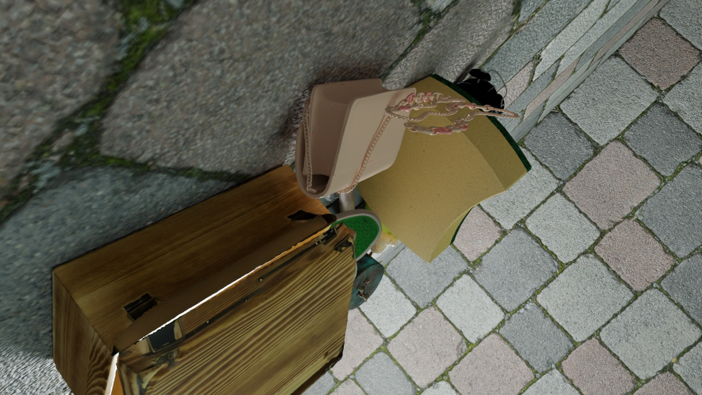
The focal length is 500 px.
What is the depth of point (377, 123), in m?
0.461
